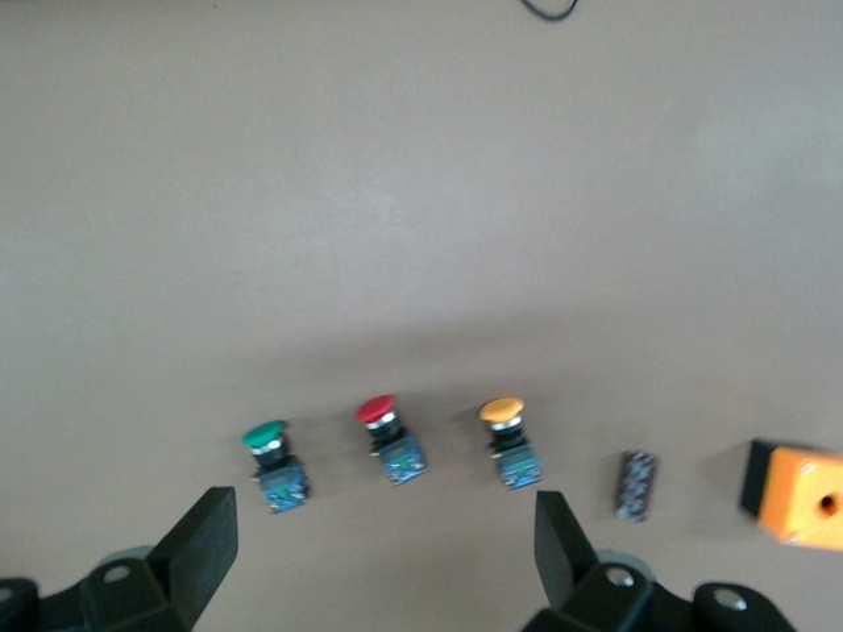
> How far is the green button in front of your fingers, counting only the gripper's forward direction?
approx. 11.6 inches
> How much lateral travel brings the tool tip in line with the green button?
left: 5.0 inches
